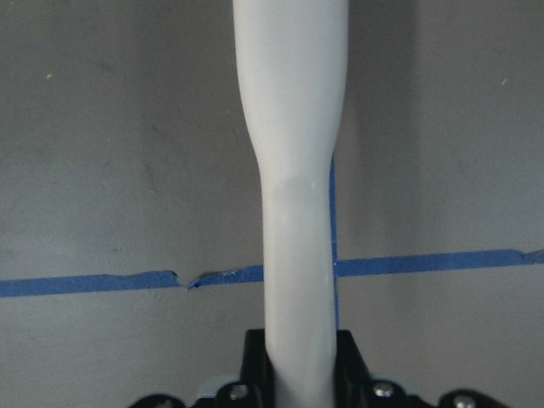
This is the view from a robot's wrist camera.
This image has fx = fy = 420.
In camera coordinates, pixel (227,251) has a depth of 0.228 m.
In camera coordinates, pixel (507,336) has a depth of 0.241 m.
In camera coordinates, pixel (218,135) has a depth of 0.215 m.
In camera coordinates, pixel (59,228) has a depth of 0.224 m.
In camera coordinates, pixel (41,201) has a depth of 0.221 m.
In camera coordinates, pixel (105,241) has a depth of 0.226 m.
